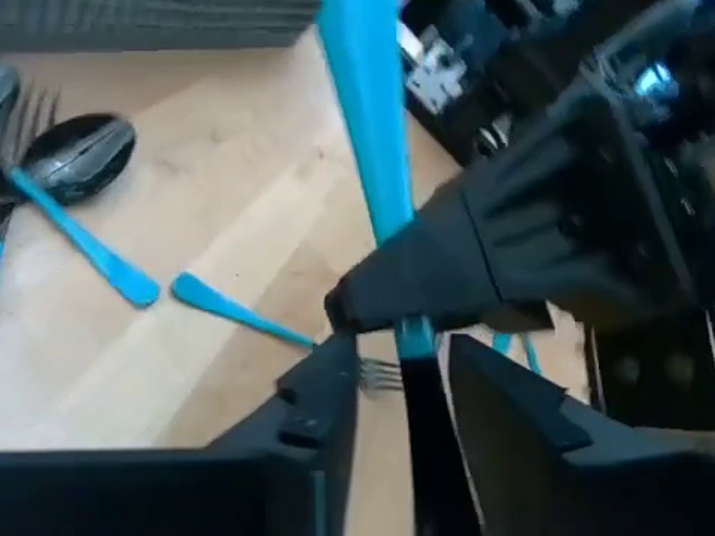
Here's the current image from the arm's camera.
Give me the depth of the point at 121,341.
Its depth is about 9.8 inches.
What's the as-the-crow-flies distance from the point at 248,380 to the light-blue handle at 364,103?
About 8.7 inches.
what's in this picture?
black robot grippers holding a piece of cutlery with a bright blue handle above a light wooden table with more blue-handled cutlery on it.
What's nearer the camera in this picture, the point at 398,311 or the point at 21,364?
The point at 398,311, by the look of it.
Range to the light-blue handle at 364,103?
It's 3.9 inches away.
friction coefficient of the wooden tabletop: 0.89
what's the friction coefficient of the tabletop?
it's 0.89
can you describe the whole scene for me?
a black gripper holds a utensil with a bright blue handle over a light wooden surface, with dark gripper fingers also poking in from the bottom edge. forks and dark spoon-like cutlery with blue handles lie around on the table. there's a dark grey object along the top left and blurry black equipment on the right.
